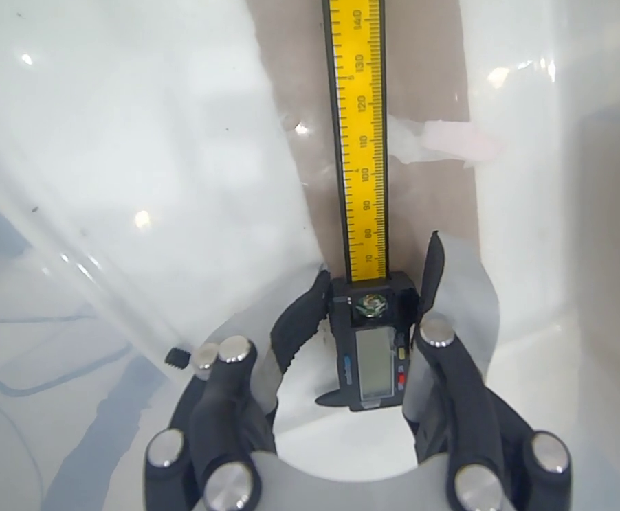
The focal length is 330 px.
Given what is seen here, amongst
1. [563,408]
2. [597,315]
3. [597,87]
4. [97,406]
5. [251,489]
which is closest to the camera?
[251,489]

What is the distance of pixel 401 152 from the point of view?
10.4cm

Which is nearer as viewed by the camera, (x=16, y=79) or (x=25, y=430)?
(x=16, y=79)

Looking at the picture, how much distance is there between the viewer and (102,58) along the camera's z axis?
0.300 ft

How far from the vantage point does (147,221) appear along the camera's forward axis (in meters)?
0.11

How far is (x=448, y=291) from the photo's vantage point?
0.285ft

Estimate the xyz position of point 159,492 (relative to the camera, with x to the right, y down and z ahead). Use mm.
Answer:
(-30, 47, 66)

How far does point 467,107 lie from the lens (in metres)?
0.10

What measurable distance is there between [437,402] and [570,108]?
0.10 m

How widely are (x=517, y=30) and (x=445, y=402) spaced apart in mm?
106

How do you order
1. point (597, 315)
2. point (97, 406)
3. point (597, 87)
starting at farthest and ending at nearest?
point (97, 406) → point (597, 315) → point (597, 87)

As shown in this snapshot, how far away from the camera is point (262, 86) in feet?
0.31

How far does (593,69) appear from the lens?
0.09 metres

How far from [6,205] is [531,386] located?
0.802 feet

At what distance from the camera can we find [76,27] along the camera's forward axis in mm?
88

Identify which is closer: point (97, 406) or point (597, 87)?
point (597, 87)

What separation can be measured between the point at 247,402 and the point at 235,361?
0.039 ft

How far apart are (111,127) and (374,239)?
0.271 feet

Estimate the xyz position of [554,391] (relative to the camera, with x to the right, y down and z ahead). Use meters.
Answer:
(0.146, 0.082, 0.172)

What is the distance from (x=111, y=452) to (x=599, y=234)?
23.9cm

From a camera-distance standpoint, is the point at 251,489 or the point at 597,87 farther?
the point at 597,87

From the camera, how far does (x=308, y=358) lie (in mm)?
143

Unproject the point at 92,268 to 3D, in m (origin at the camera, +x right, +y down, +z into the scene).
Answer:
(-0.073, 0.004, 0.120)
